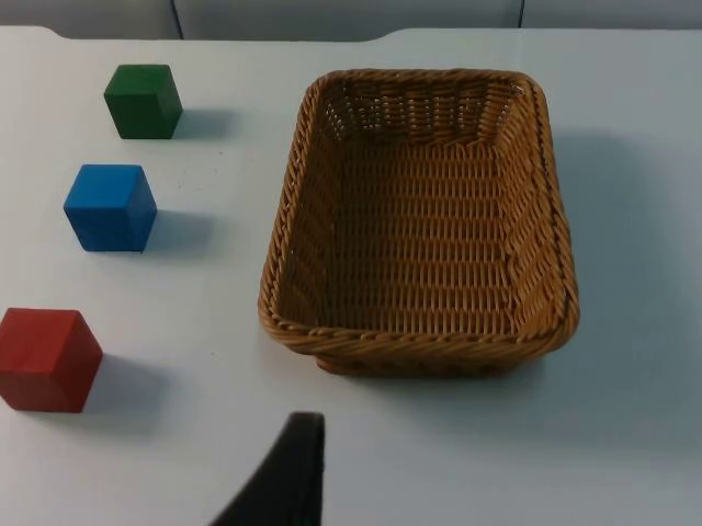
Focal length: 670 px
Does the left half of the photo contain more or less of the red cube at (47, 357) than the right half?
=> more
For the sentence 'the basket at (287, 264) is ___ than the blue cube at (108, 207)', which word would give a wrong statement, smaller or bigger?
=> smaller
Suppose you set the basket at (287, 264) and the blue cube at (108, 207) one over the other. Which one could fully conceal the other beneath it, the basket at (287, 264) or the blue cube at (108, 207)?
=> the basket
From the viewpoint of someone looking out from the camera, is the green cube at (144, 99) on their right or left?
=> left
First claim: the green cube at (144, 99) is not nearer the camera than the red cube at (47, 357). Second claim: the red cube at (47, 357) is not nearer the camera than the green cube at (144, 99). Which is accurate, the first claim or the second claim?
=> the first claim
If a depth cutoff kept only the closer of the green cube at (144, 99) and the red cube at (47, 357), would the green cube at (144, 99) be kept?
=> no
